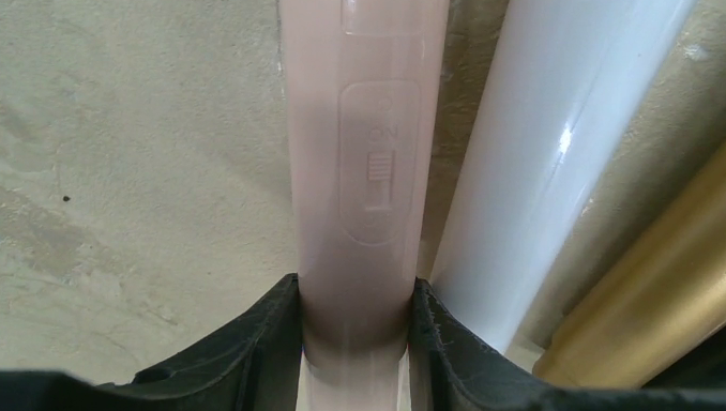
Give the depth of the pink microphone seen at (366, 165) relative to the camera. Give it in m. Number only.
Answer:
0.099
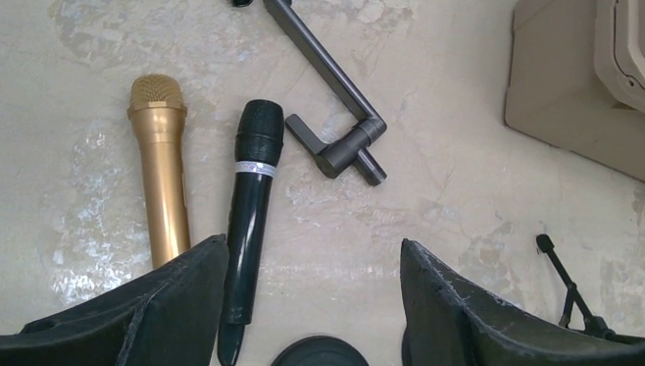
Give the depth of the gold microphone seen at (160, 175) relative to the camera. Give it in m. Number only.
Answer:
0.353
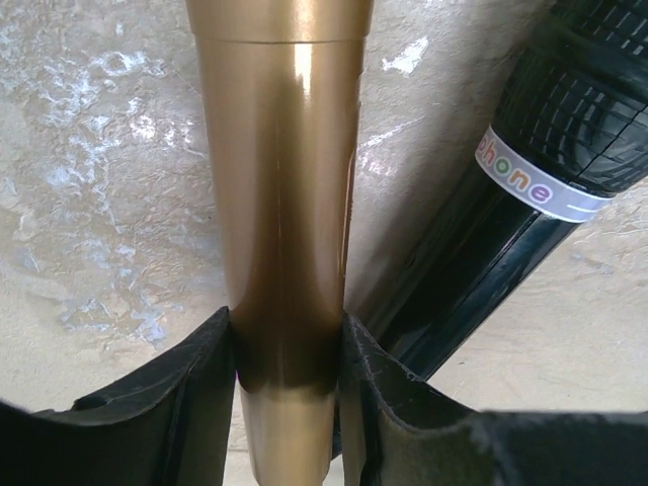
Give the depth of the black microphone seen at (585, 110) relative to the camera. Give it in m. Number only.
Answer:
0.097
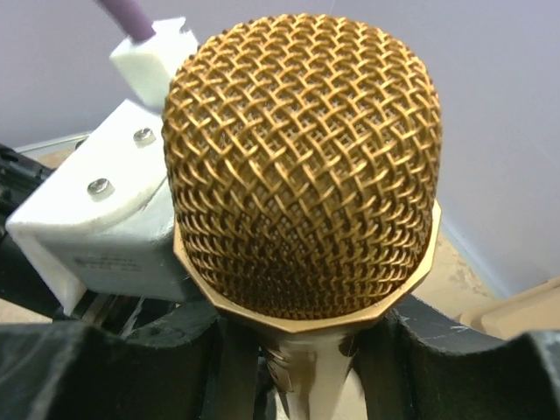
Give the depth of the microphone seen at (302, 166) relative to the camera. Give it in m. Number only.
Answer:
0.056
